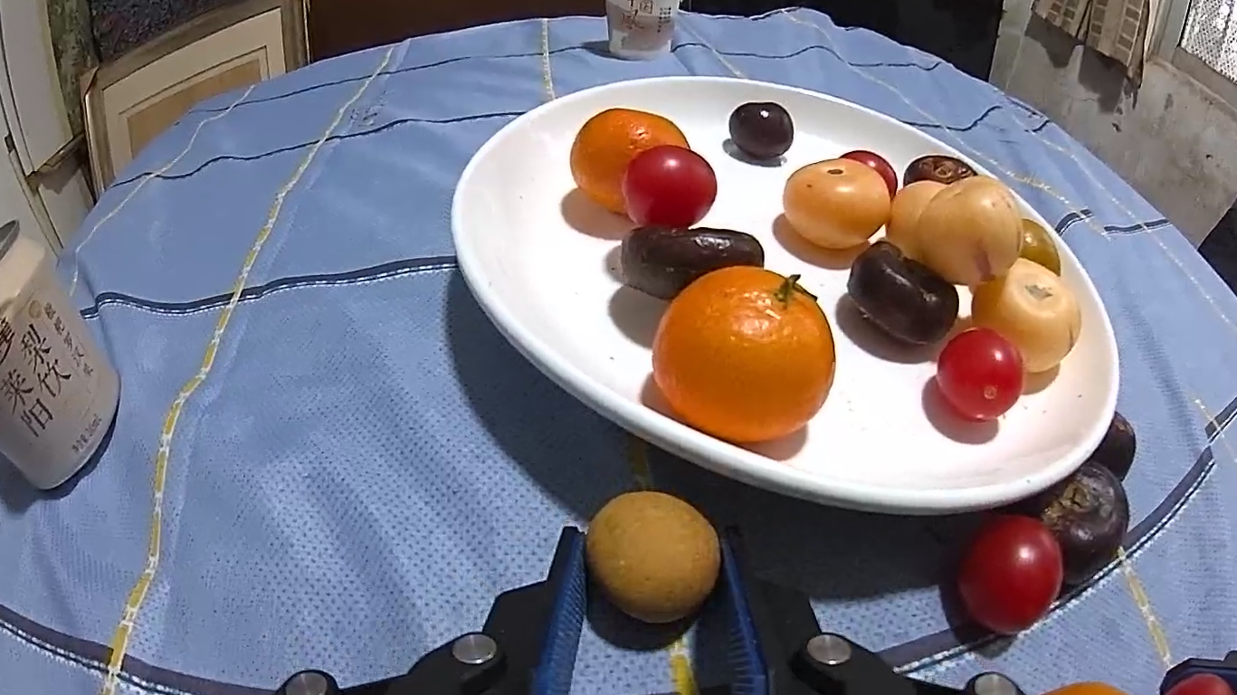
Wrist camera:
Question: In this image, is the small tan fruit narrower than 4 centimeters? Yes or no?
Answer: Yes

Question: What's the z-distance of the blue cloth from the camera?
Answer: ~16.2 centimeters

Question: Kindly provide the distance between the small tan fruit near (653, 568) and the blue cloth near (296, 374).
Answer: ~14.0 centimeters

